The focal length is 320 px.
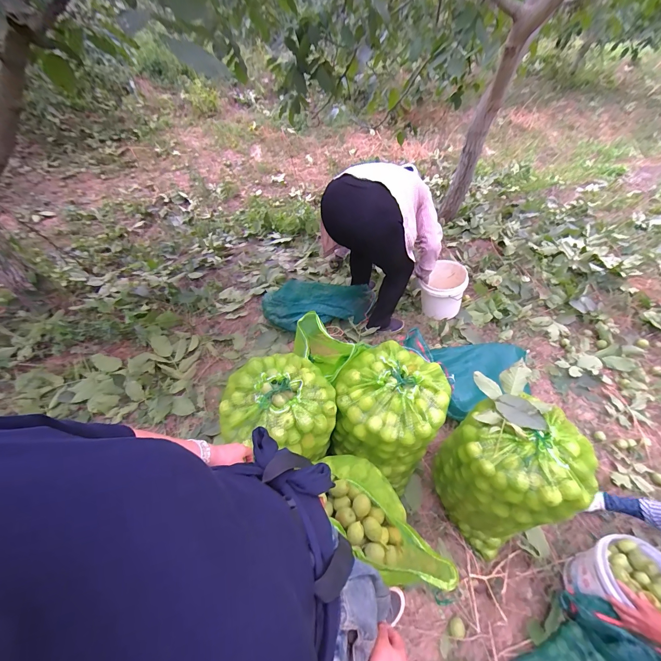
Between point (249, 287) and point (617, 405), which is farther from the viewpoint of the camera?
point (249, 287)

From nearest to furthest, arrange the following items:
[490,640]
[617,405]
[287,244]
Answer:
[490,640] < [617,405] < [287,244]

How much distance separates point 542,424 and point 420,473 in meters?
0.611

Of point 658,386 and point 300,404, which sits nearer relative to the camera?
point 300,404

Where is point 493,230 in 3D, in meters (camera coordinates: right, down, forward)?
(1.317, -0.805, 2.546)

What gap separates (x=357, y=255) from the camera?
1672 millimetres

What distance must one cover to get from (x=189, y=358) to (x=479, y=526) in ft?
4.960

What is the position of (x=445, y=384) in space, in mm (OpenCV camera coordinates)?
(350, 163, 957)

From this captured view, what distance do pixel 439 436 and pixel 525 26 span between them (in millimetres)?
2227

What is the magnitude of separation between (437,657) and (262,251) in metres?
2.661

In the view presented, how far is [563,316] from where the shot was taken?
1978 millimetres

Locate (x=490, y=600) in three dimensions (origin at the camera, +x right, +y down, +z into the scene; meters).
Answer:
(0.555, 0.938, 1.094)

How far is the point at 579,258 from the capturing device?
231.0cm

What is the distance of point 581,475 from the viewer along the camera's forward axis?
80.9 cm

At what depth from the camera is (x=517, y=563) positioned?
3.815ft

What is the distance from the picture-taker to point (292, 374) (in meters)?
0.949

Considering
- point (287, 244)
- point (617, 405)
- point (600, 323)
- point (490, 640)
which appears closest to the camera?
point (490, 640)

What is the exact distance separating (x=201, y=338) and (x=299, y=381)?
1033mm

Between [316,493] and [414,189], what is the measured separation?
139.3 cm

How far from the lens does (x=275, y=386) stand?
0.928 meters

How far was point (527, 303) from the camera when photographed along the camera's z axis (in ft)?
6.615

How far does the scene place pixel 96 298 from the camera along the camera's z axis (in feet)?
7.192

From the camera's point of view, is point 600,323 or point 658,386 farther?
point 600,323
